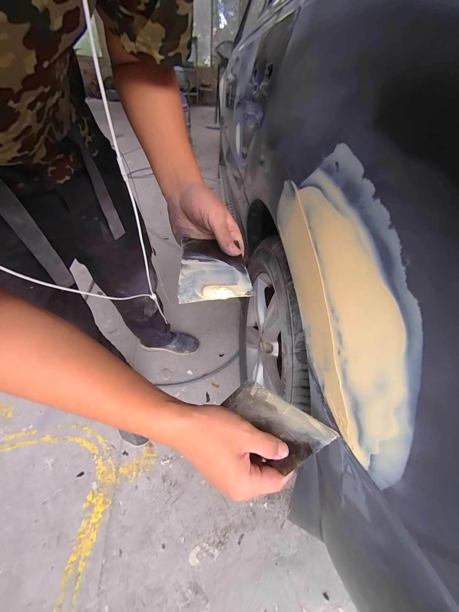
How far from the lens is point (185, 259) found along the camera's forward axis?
284 millimetres

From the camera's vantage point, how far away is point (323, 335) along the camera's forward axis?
28.4 centimetres

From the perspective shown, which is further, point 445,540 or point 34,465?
point 34,465

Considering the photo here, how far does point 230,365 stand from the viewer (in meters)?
1.07

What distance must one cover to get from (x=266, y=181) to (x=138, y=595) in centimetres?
103.8

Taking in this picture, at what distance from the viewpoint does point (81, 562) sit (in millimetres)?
634

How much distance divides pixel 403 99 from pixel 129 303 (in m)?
0.77

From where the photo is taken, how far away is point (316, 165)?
0.29 m

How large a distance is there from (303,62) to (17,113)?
1.261 feet

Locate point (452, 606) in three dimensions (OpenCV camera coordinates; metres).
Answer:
(0.174, 0.234, 0.186)

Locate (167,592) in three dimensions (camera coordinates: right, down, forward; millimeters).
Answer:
(-160, 736, 613)

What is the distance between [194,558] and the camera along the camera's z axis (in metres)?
0.66

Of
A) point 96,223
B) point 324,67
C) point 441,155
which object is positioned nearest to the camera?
point 441,155

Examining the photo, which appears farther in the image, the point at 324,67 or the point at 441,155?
the point at 324,67

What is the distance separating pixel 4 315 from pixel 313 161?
0.38 m

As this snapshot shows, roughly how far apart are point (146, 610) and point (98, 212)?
3.138ft

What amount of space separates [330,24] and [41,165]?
0.45 meters

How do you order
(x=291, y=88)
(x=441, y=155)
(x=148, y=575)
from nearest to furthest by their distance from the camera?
(x=441, y=155)
(x=291, y=88)
(x=148, y=575)

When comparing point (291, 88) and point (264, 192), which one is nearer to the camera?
point (291, 88)

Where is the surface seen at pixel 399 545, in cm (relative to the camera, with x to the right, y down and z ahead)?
(15.4, 21.7, 21.6)

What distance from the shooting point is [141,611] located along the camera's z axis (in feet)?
1.94

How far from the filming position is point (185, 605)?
601 mm

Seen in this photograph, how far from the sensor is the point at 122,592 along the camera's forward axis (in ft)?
1.99
